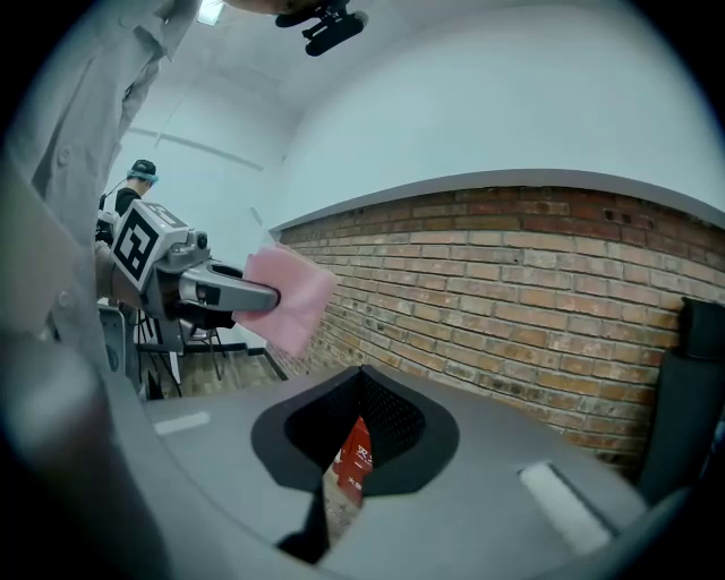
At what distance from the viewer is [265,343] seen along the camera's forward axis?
1.796 metres

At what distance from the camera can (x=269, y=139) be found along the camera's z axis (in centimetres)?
157.2

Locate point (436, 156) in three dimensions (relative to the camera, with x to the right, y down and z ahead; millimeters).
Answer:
(263, -461, 500)

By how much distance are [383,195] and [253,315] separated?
0.720 metres

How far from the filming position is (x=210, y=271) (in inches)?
5.80

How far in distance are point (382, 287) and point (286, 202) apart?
1.280m

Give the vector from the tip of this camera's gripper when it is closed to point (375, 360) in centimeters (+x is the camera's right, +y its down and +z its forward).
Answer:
(6.5, 30.3, 66.3)

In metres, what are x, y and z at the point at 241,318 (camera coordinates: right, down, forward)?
(-0.142, 0.039, 0.174)

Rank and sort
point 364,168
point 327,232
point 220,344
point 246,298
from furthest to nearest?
point 220,344 → point 327,232 → point 364,168 → point 246,298

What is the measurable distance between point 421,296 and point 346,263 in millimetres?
493

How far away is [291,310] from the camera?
0.182 meters

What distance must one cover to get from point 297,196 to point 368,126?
766mm

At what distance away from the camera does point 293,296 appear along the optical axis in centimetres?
18.1

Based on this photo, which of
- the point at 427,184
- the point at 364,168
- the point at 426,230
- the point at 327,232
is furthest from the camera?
the point at 327,232

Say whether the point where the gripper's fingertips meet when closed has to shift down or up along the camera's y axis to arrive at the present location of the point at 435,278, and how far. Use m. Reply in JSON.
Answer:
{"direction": "up", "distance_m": 0.082}

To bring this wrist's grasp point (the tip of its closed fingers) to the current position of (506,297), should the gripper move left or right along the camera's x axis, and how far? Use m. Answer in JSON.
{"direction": "right", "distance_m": 0.465}

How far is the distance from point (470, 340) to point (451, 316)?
10.7 cm

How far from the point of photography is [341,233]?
103.8 centimetres

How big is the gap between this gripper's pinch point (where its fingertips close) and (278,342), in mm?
119

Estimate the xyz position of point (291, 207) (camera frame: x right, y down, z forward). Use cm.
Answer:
(-59.9, -65.0, 129.9)

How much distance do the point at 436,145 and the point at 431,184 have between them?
0.159m

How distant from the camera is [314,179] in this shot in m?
1.092

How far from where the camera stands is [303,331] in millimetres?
185

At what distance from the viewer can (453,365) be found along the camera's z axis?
540 mm

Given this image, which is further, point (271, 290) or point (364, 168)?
point (364, 168)

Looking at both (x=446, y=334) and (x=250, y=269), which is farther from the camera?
(x=446, y=334)

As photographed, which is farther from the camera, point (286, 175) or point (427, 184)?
point (286, 175)
